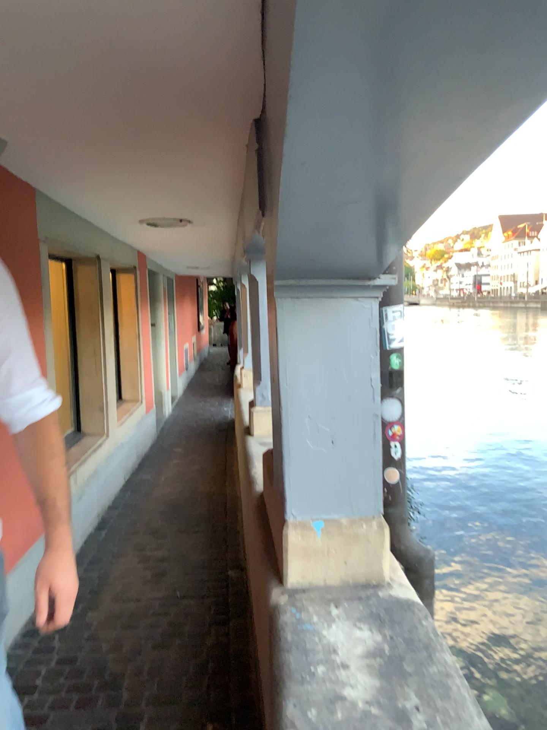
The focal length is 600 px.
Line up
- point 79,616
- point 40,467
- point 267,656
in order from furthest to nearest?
point 79,616 → point 267,656 → point 40,467

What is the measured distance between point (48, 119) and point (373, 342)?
1.27 m

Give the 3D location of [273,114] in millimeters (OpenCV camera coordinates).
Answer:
(2, -370, 922)

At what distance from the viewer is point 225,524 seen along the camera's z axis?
4.03 metres

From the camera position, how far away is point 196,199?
3607 mm

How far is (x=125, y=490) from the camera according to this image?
472 centimetres

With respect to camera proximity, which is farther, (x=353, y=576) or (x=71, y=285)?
(x=71, y=285)

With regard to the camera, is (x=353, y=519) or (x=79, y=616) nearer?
(x=353, y=519)

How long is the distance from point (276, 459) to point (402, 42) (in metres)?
1.38

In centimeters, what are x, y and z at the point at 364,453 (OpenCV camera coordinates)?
(27, 28, 176)

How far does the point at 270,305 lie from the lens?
5.57ft

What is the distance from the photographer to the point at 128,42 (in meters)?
1.34

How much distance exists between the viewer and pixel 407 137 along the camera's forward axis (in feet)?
2.49

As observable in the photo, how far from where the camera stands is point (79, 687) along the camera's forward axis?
2.33 m

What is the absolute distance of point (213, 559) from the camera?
11.5ft

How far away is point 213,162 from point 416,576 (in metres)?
1.89

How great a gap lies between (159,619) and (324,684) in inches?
70.3

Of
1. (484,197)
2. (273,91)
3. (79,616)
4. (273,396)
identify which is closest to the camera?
(273,91)

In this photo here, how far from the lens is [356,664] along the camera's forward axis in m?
1.34

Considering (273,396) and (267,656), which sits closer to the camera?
(267,656)

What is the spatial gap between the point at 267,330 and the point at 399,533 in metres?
0.88

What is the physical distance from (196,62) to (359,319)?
0.79m

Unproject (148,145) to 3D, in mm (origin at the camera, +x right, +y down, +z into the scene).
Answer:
(-483, -823, 2352)
